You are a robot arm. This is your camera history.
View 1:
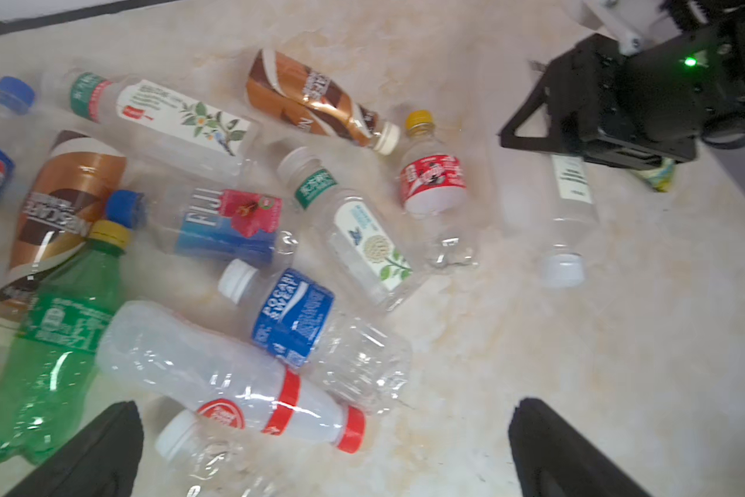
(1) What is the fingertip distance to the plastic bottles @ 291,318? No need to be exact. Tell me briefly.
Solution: 20 centimetres.
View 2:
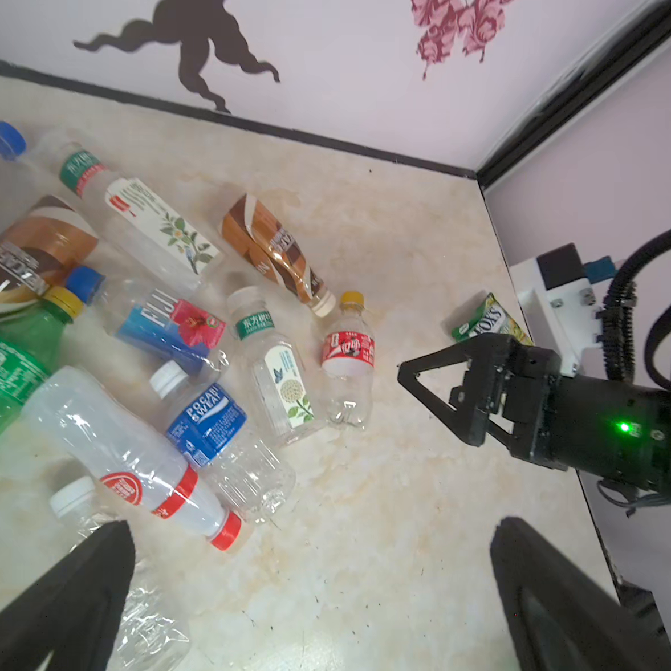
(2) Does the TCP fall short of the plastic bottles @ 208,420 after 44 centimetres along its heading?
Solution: No.
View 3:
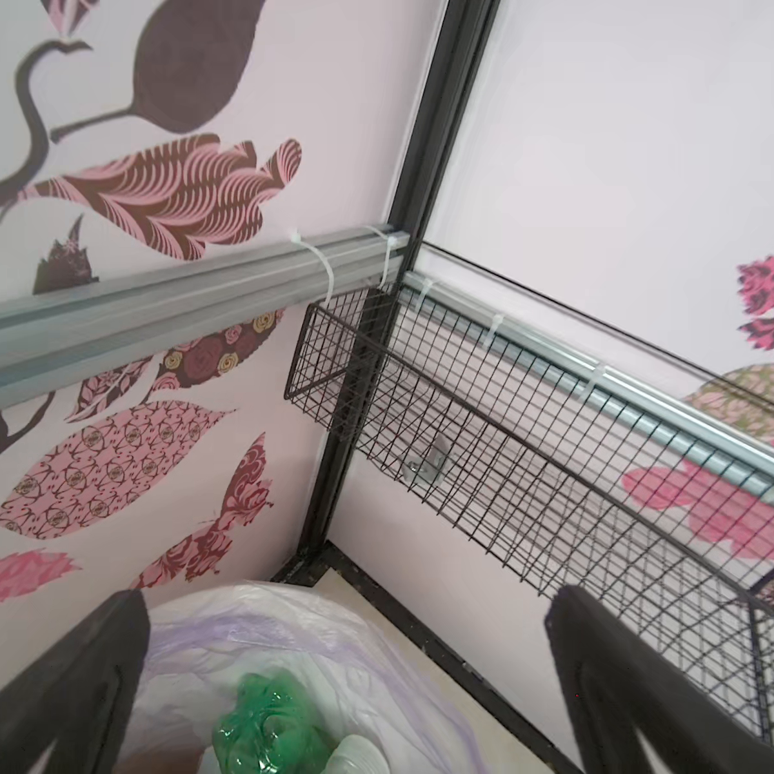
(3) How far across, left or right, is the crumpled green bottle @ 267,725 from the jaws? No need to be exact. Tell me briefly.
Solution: About 5 centimetres to the left.
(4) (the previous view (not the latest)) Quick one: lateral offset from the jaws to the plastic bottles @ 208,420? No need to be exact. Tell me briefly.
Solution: Maybe 9 centimetres to the left.
